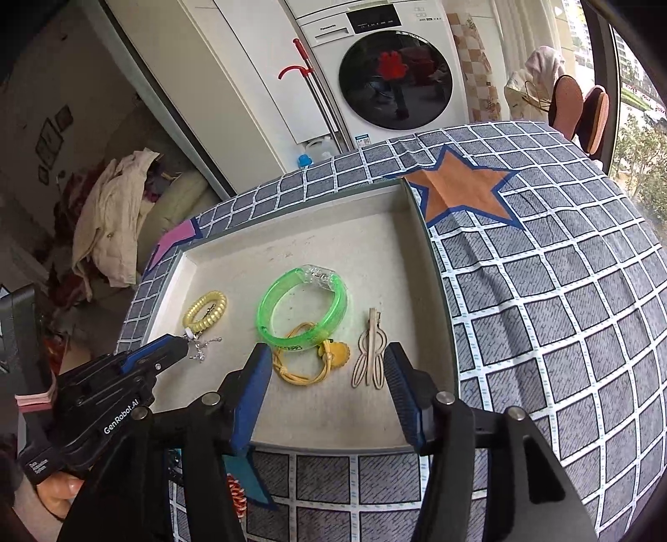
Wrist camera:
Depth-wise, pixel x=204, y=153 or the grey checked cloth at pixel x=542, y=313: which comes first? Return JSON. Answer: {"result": "grey checked cloth at pixel x=542, y=313"}
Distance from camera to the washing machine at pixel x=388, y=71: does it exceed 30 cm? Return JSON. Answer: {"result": true}
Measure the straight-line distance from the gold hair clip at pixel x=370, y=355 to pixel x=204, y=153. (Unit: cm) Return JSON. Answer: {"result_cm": 109.0}
